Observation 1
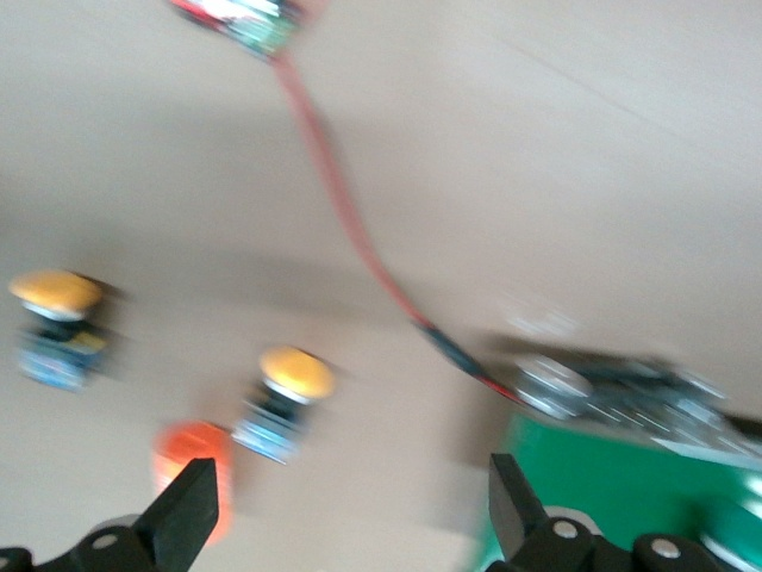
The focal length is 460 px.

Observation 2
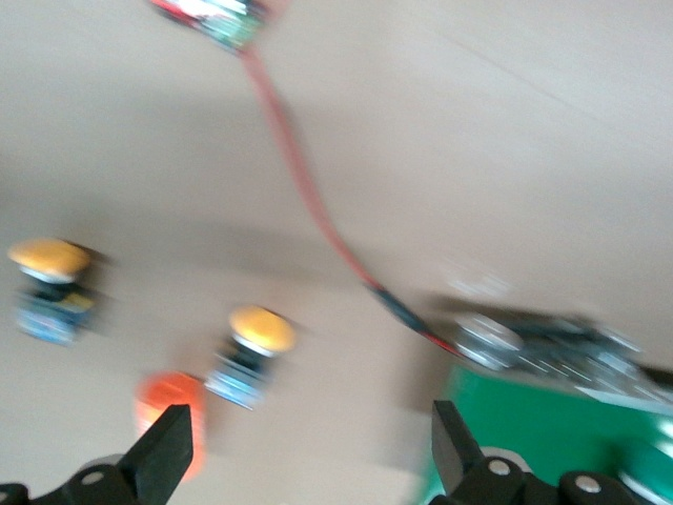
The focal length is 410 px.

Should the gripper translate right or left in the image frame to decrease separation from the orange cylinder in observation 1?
left
